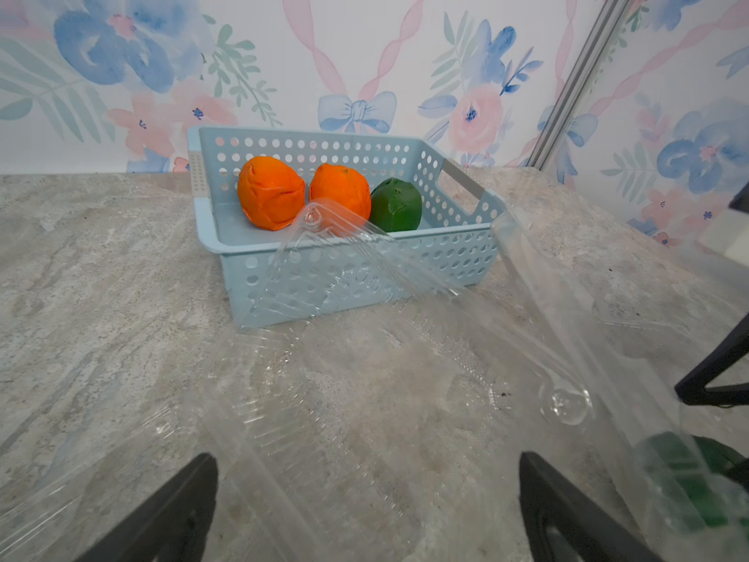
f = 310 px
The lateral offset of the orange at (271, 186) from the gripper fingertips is ten centimetres left.
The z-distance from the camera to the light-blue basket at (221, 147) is thirty-four centimetres.
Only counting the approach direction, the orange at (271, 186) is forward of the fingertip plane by twenty-seven centimetres.
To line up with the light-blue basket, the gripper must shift left.
